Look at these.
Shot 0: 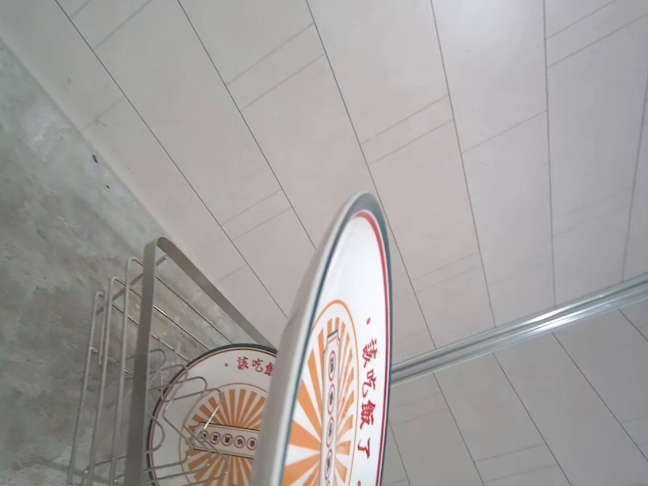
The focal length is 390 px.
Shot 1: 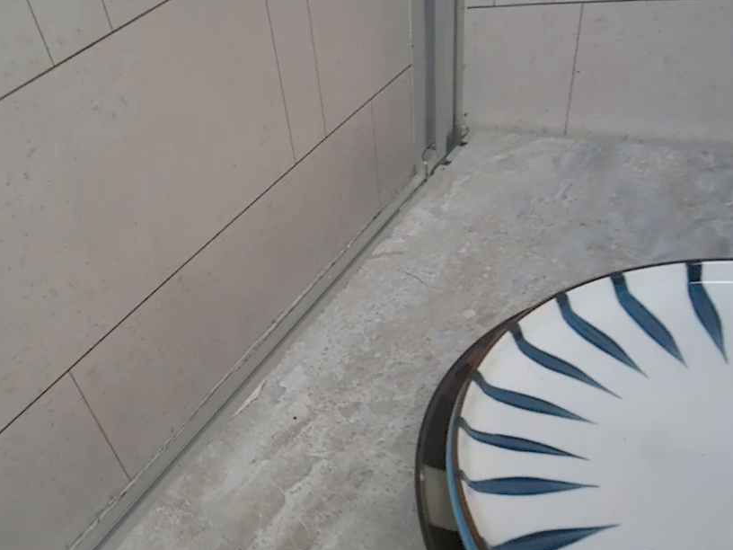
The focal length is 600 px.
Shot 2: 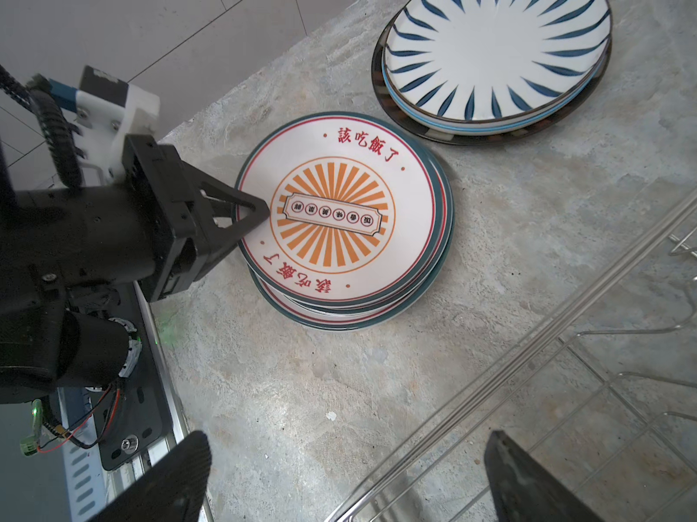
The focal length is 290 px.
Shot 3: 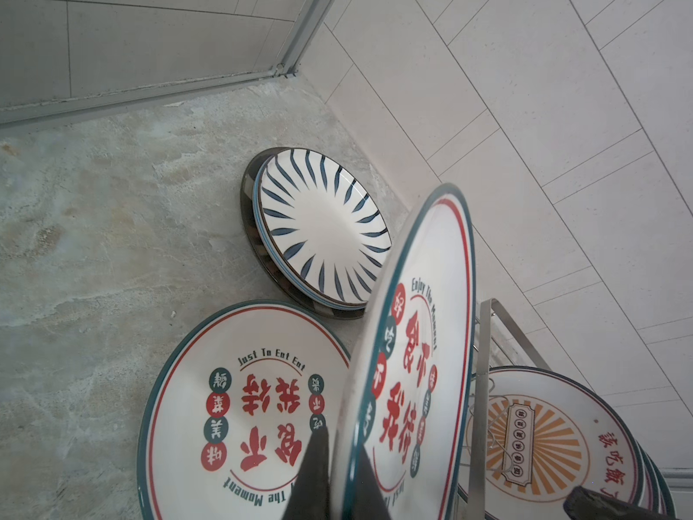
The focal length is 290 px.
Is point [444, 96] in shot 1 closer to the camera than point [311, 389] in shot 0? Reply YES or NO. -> NO.
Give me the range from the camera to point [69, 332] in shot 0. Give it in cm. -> 30.6
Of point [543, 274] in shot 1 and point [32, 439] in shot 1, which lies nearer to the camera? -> point [32, 439] in shot 1
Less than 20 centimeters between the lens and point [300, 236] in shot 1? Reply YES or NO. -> NO.
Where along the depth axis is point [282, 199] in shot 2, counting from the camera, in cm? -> 28.6
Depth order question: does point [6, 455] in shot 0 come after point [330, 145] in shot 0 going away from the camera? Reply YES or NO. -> NO.
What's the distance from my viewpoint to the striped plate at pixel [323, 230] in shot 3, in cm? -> 34.7
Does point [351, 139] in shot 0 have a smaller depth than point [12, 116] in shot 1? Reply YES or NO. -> NO.
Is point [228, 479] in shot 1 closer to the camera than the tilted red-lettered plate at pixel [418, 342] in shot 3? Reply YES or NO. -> NO.
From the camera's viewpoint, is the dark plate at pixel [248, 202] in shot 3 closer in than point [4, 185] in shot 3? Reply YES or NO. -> NO.
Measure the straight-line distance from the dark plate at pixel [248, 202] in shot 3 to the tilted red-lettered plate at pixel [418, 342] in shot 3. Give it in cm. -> 21.8
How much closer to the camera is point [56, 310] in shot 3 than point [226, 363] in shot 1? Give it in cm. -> 18.1
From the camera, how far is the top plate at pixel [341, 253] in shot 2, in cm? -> 27.2
